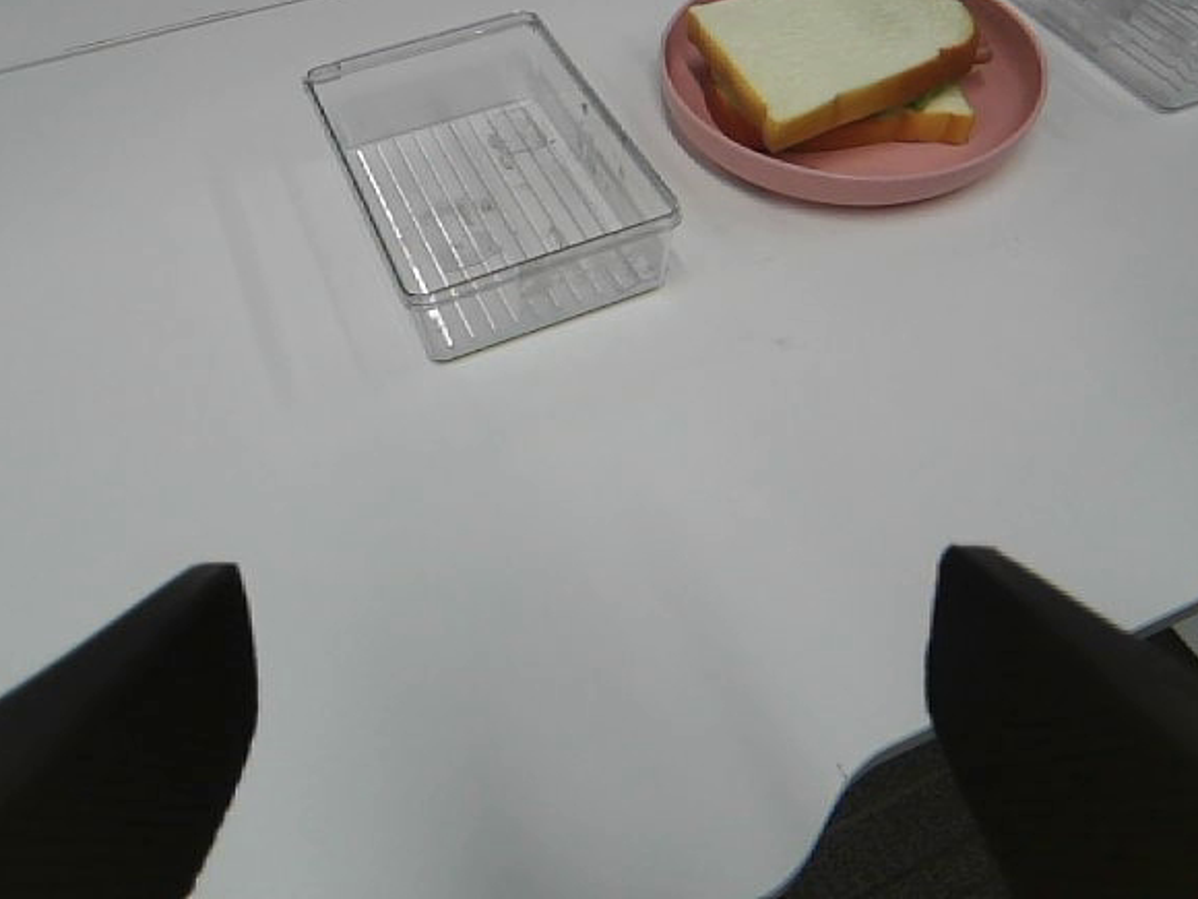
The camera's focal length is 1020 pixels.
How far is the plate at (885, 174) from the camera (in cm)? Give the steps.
Actual size ≈ 20.2 cm
Edge pixels: (664, 81), (1046, 81)
Size in the image = 1046 - 664 = 382 px
Depth = focal length × actual size / size in the image = 1020 × 20.2 / 382 = 53.9 cm
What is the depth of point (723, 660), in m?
0.370
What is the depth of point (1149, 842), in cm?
7.9
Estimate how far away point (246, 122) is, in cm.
59.1
